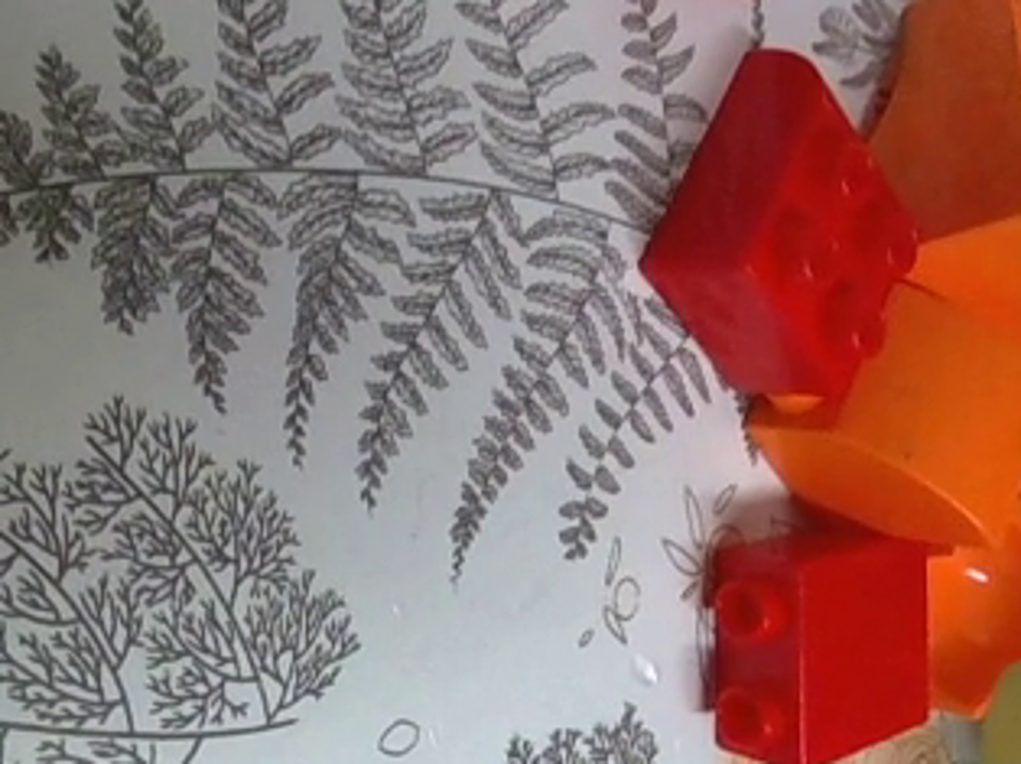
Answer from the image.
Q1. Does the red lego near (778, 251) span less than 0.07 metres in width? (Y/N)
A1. Y

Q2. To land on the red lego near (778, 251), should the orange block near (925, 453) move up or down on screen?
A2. up

